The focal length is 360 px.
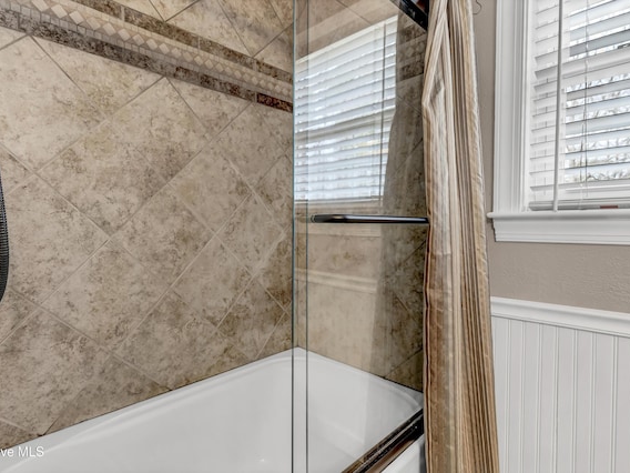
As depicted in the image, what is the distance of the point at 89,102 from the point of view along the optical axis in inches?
41.8

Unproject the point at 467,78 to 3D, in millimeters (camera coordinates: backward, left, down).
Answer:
(-1079, -445, -464)

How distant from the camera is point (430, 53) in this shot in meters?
1.00

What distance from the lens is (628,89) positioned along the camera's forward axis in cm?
109

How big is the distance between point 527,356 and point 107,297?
139 cm

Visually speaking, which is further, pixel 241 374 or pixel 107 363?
pixel 241 374

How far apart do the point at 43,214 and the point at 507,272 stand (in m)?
1.50

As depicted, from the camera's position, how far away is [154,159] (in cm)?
121

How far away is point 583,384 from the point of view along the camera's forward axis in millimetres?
1129

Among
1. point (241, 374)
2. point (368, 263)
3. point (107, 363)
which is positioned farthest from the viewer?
point (241, 374)

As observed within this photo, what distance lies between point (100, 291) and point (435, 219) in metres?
1.04

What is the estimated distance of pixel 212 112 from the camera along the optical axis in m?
1.35

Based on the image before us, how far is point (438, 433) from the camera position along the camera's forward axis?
1017mm

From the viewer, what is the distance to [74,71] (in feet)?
3.38

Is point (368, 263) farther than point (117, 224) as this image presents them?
No

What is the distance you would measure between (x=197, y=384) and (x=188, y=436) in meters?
0.17

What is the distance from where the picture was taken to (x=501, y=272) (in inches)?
51.9

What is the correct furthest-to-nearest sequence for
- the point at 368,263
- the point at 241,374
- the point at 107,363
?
1. the point at 241,374
2. the point at 107,363
3. the point at 368,263

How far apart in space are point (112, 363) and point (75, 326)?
0.57 ft

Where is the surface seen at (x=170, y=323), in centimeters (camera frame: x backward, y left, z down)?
(-127, 52, 31)

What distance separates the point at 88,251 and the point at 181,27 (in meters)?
0.83

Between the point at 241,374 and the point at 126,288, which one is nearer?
the point at 126,288

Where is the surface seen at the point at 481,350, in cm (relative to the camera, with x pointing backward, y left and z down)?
(-109, -49, 34)
